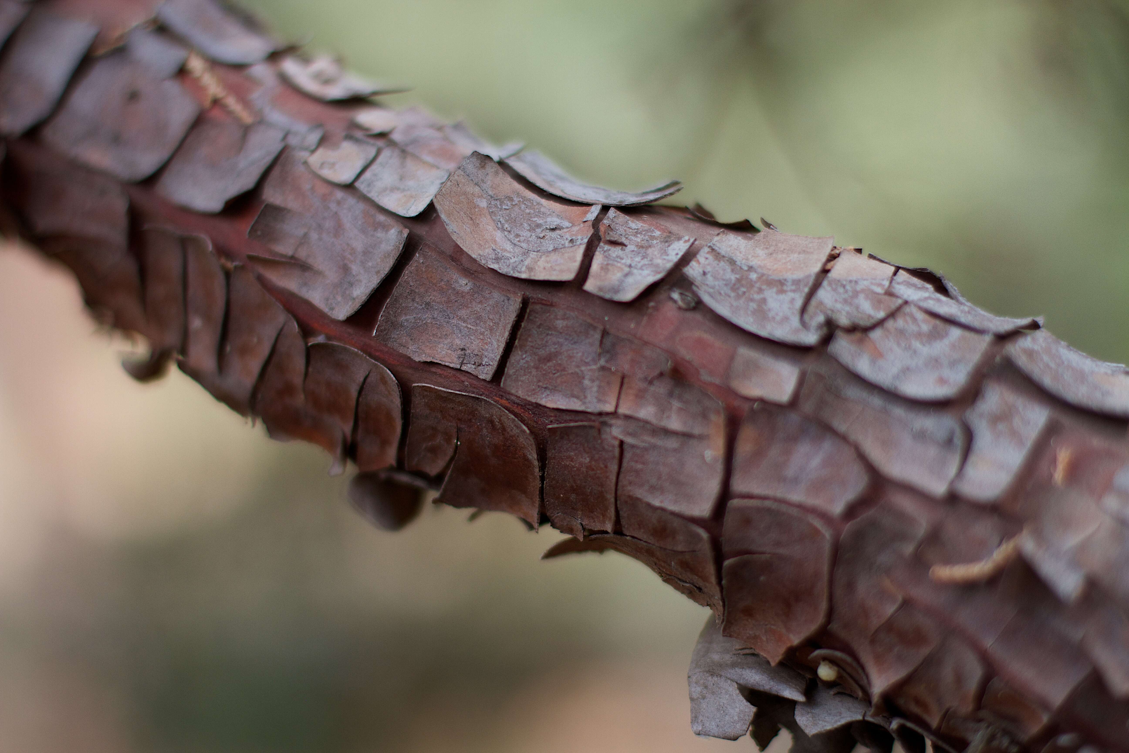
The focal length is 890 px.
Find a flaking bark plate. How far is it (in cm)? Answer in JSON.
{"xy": [580, 190], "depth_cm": 8.6}
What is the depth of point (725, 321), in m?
0.072
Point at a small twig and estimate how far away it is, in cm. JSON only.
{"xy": [977, 568], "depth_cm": 6.4}
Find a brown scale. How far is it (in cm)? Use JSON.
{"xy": [323, 237], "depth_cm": 8.2}
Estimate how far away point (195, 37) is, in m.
0.097
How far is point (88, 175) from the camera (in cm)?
9.1
